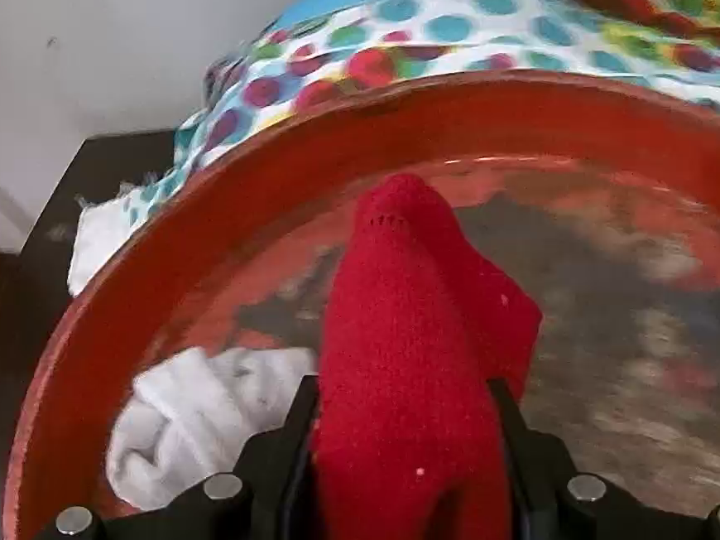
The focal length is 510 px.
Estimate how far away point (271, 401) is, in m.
0.15
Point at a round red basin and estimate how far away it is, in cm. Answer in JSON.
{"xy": [578, 105], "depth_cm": 19.1}
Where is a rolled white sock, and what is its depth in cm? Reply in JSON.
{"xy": [197, 428], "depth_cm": 13.4}
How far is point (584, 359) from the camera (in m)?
0.16
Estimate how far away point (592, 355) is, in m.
0.16
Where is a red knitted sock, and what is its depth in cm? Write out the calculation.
Pixel: (412, 345)
Edge pixels: (318, 413), (503, 435)
Size in the image = sqrt((503 - 318)**2 + (435 - 413)**2) = 186 px
Physical size ~ 3.3 cm
Distance = focal length * physical size / size in the image = 510 * 3.3 / 186 = 9.0 cm
